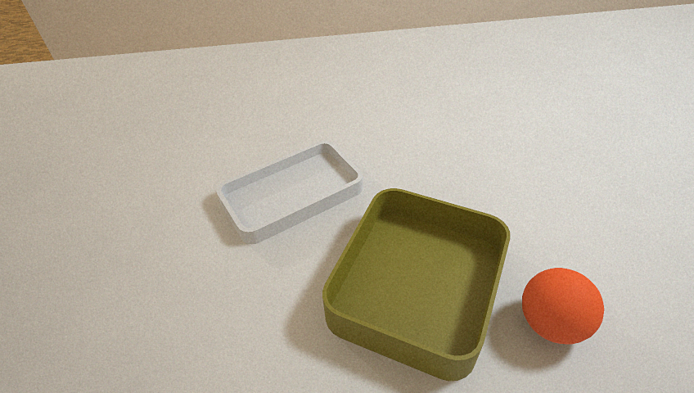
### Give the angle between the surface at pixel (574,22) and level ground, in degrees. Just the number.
0

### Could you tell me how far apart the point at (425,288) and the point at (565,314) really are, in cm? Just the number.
7.8

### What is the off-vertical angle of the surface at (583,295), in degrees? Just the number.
69

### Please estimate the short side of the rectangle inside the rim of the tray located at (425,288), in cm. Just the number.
8.3

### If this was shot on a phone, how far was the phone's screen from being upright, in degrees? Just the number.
46

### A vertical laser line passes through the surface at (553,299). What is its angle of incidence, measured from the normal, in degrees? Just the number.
37

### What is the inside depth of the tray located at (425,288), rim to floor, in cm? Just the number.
2.3

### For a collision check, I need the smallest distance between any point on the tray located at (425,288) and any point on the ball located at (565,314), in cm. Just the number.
1.4

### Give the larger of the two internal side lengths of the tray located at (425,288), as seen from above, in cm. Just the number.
9.7

